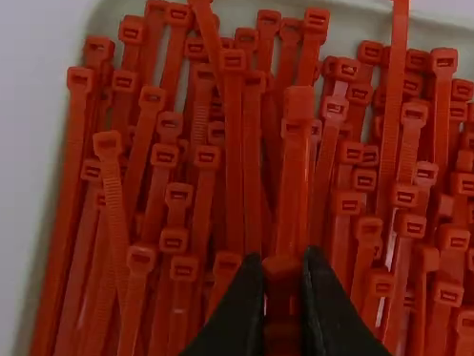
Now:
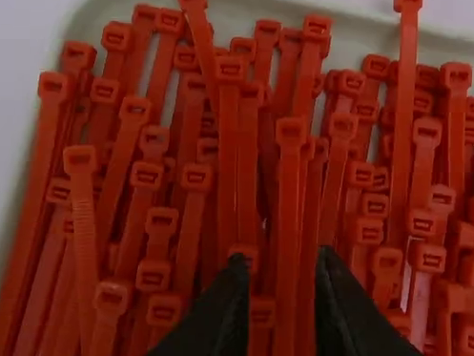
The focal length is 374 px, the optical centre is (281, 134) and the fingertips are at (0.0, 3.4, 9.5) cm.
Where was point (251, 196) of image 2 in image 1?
[254, 173]
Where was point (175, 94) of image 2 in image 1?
[186, 82]
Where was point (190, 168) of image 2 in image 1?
[201, 149]
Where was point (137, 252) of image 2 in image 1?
[159, 220]
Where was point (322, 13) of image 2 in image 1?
[321, 4]
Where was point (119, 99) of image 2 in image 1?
[137, 89]
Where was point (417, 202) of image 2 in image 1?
[402, 177]
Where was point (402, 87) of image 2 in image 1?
[393, 73]
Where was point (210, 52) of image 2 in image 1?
[216, 44]
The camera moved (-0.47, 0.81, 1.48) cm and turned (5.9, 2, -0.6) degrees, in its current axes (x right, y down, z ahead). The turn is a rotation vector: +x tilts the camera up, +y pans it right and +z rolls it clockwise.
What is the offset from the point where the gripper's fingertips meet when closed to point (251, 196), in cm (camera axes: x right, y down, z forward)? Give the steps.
Same point in image 1: (254, 173)
Lens distortion: small, but the shift is too small to rely on once the turn is undone
Depth by eye ≈ 11.6 cm
Right of the camera = (x - centre x) · depth / focal length = (251 - 281) · 11.6 / 374 = -0.9 cm
Down from the camera = (y - centre y) · depth / focal length = (196 - 134) · 11.6 / 374 = 1.9 cm
From the fingertips = (right, down, depth) - fingertips = (-0.9, 1.9, 11.6) - (0.0, 3.4, 9.5) = (-0.9, -1.5, 2.1) cm
Is that point where the fingertips would close? no
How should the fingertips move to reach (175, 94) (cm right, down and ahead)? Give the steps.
Same point in image 1: (186, 82)
Lens distortion: small
Corrected for the turn = (186, 82) rotated by (-5.9, -2, 0.6) degrees = (173, 119)
Shift in y = 119 - 94 = 25 px
Pixels from centre = 119 - 134 = -15 px
Depth = (focal length · move down - pixels from centre · move ahead) / shift = (374 · 0.81 - (-15) · 1.48) / 25 = (302.94 - (-22.2)) / 25 = 325.14 / 25 = 13.0 cm
Right of the camera = (x - centre x) · depth / focal length = (175 - 281) · 13.0 / 374 = -3.7 cm
Down from the camera = (y - centre y) · depth / focal length = (94 - 134) · 13.0 / 374 = -1.4 cm
From the fingertips = (right, down, depth) - fingertips = (-3.7, -1.4, 13.0) - (0.0, 3.4, 9.5) = (-3.7, -4.8, 3.5) cm
Is that point where the fingertips would close? no
